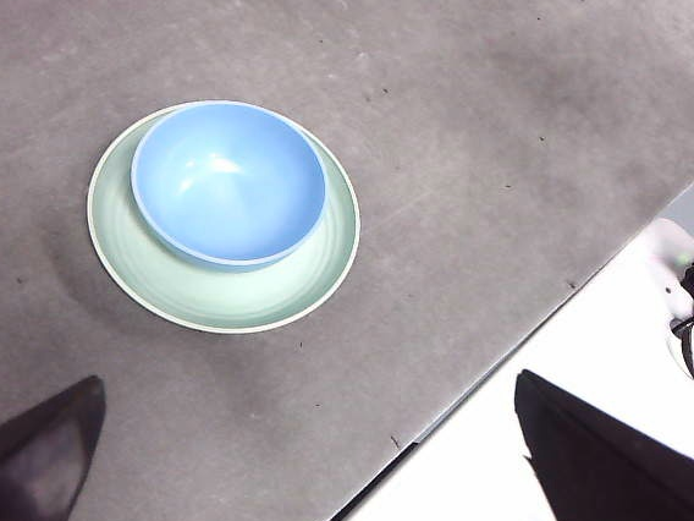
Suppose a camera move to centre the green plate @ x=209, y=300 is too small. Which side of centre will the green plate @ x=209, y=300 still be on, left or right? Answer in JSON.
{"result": "left"}

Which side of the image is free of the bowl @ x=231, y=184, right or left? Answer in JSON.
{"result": "right"}

